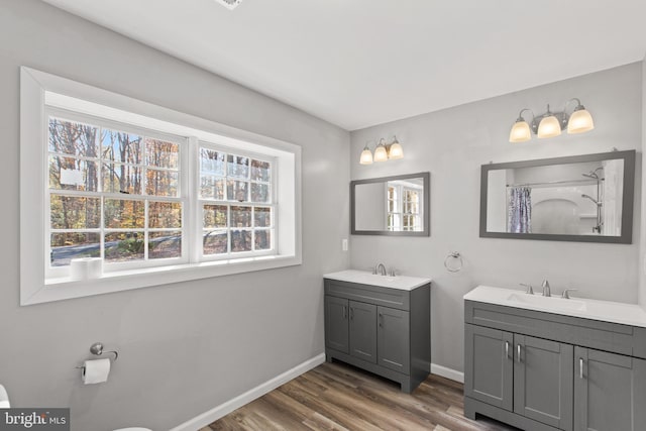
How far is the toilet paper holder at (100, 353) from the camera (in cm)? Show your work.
Opposite edges: (76, 366), (117, 358)
Real size ≈ 22.8 cm
Size in pixels = √((117 − 76)² + (366 − 358)²) = 42 px
Focal length ≈ 310 px
Depth = focal length × real size ÷ size in pixels = 310 × 22.8 ÷ 42 = 168.3 cm
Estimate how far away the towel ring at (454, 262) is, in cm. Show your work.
Opposite edges: (454, 251), (453, 272)
Real size ≈ 19.1 cm
Size in pixels = √((454 − 453)² + (272 − 251)²) = 21 px
Depth = focal length × real size ÷ size in pixels = 310 × 19.1 ÷ 21 = 282.0 cm
